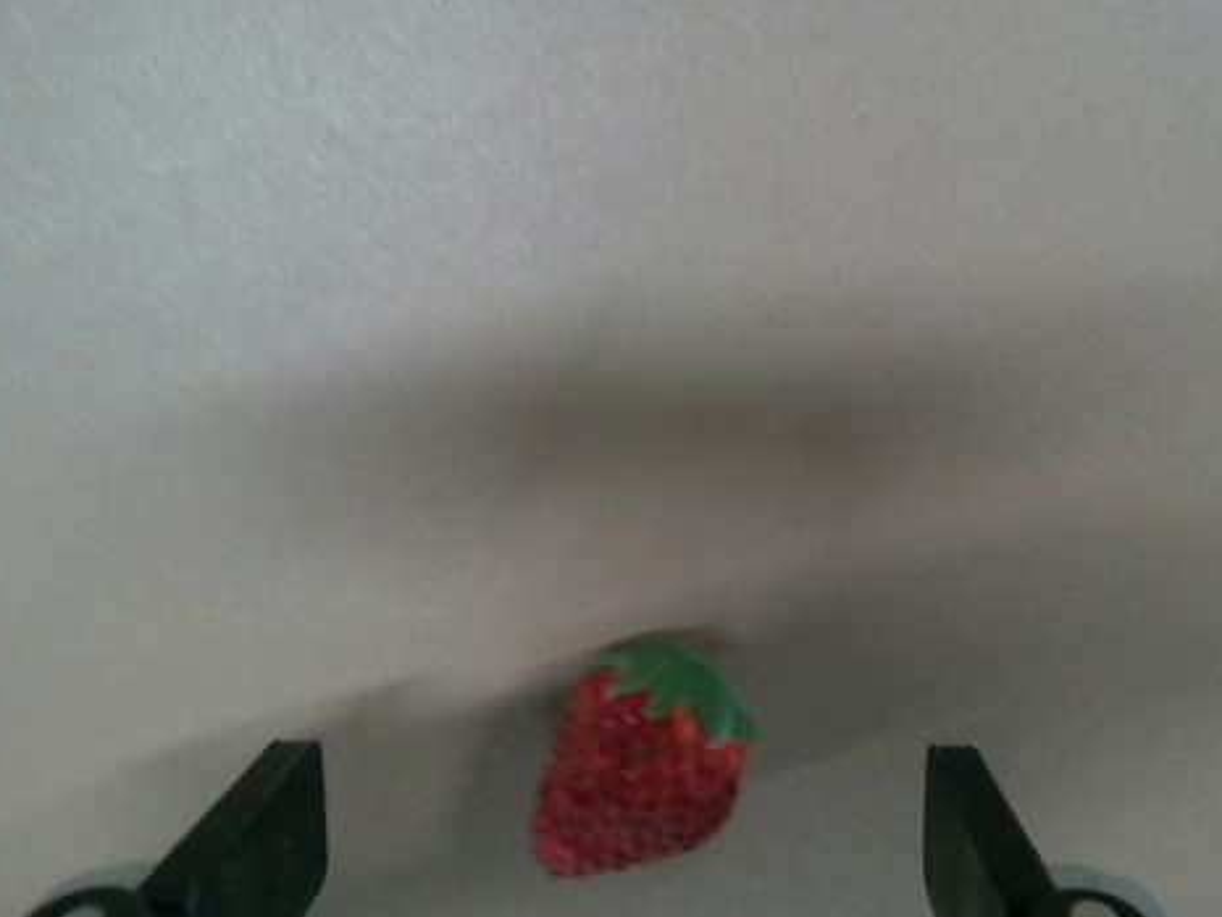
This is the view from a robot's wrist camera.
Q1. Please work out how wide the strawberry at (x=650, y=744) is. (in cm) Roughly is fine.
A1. About 3 centimeters

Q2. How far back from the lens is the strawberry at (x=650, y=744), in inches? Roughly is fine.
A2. About 6 inches

